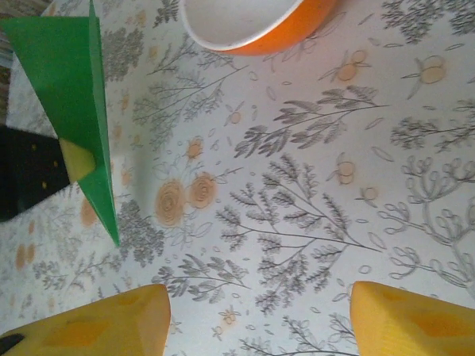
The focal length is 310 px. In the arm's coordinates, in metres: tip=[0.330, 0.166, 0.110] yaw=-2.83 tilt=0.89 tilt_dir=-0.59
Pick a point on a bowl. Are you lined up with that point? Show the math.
Bowl: pixel (247, 18)
Spot straight below the gripper: (366, 274)
Gap right in the picture ≈ -0.058 m
Gap up in the picture ≈ 0.174 m
Picture right, in the arm's axes = (cos(yaw), sin(yaw)) = (cos(-2.83), sin(-2.83)) = (-0.952, -0.307)
Picture up, in the arm's axes = (-sin(yaw), cos(yaw)) = (0.307, -0.952)
Move = gap right * picture right + gap up * picture up = -0.058 * (-0.952, -0.307) + 0.174 * (0.307, -0.952) = (0.109, -0.148) m
New position = tip + move = (0.330, 0.166) + (0.109, -0.148) = (0.439, 0.018) m
Length of the move = sqrt(0.109^2 + (-0.148)^2) = 0.184 m
Lined up (within 0.02 m)? 0.184 >= 0.02, so no
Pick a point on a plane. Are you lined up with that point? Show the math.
Plane: pixel (67, 93)
Spot straight below the gripper: (366, 274)
Gap right in the picture ≈ -0.193 m
Gap up in the picture ≈ 0.137 m
Picture right, in the arm's axes = (cos(yaw), sin(yaw)) = (cos(-2.83), sin(-2.83)) = (-0.952, -0.307)
Picture up, in the arm's axes = (-sin(yaw), cos(yaw)) = (0.307, -0.952)
Move = gap right * picture right + gap up * picture up = -0.193 * (-0.952, -0.307) + 0.137 * (0.307, -0.952) = (0.226, -0.071) m
New position = tip + move = (0.330, 0.166) + (0.226, -0.071) = (0.556, 0.095) m
Length of the move = sqrt(0.226^2 + (-0.071)^2) = 0.237 m
Lined up (within 0.02 m)? 0.237 >= 0.02, so no
